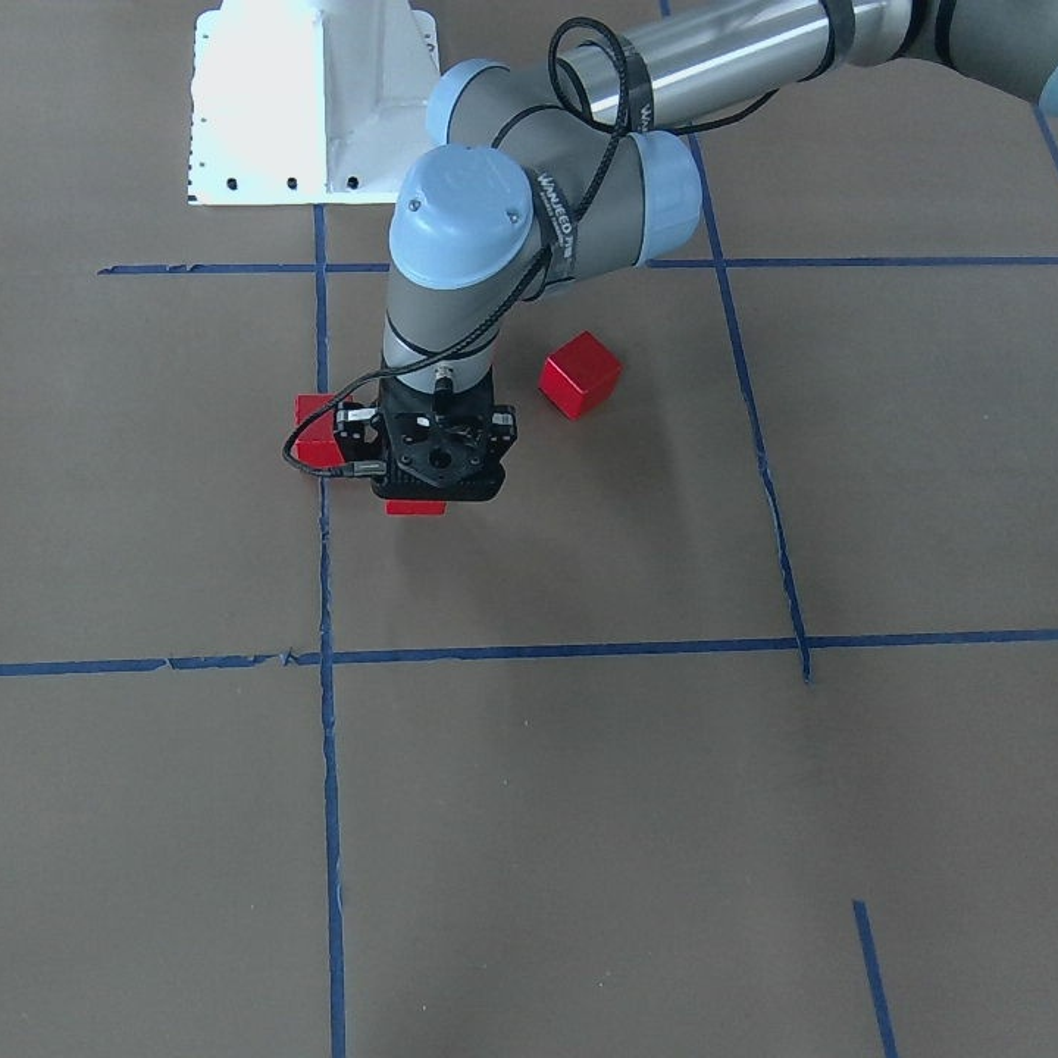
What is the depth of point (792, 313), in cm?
100.3
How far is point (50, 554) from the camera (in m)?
0.860
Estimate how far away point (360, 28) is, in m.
0.945
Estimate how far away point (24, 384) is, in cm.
92.6
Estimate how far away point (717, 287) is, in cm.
101.1
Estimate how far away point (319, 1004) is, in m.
0.730
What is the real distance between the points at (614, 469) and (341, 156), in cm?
42.6
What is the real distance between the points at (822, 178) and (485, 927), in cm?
83.4
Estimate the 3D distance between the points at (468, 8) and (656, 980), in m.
1.007
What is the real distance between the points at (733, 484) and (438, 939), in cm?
47.2
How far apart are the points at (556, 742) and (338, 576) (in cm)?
22.7
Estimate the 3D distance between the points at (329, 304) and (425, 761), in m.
0.444
